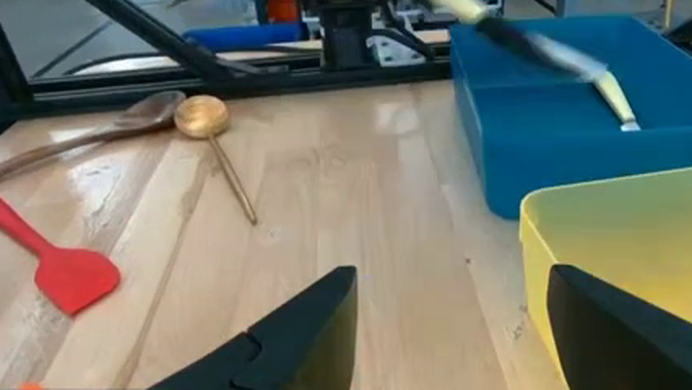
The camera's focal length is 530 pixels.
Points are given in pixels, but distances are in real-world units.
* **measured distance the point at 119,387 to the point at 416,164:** 26cm.
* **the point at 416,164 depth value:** 43cm.
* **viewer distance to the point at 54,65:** 317cm.
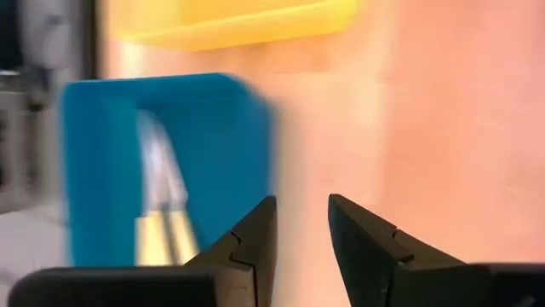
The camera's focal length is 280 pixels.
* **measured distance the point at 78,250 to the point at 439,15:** 35cm.
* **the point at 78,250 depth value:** 25cm.
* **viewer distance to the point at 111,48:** 30cm.
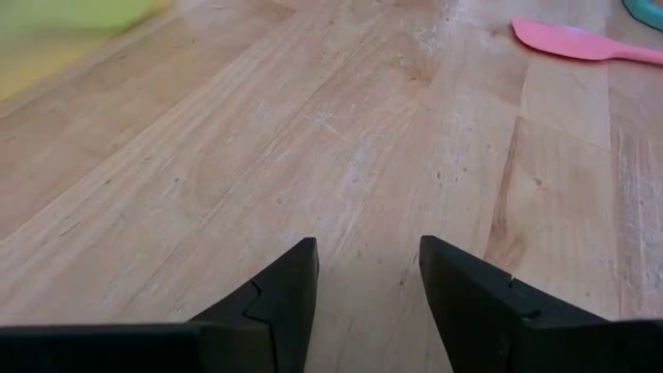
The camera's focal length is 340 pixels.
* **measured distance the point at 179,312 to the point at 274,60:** 12cm.
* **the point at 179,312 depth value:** 10cm.
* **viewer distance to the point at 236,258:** 11cm.
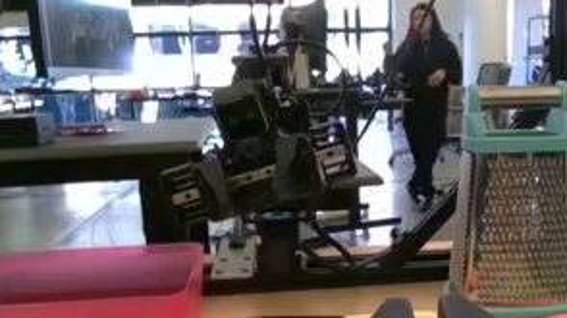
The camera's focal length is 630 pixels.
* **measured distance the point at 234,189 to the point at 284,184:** 5cm.
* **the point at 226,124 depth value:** 60cm.
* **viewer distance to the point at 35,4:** 99cm.
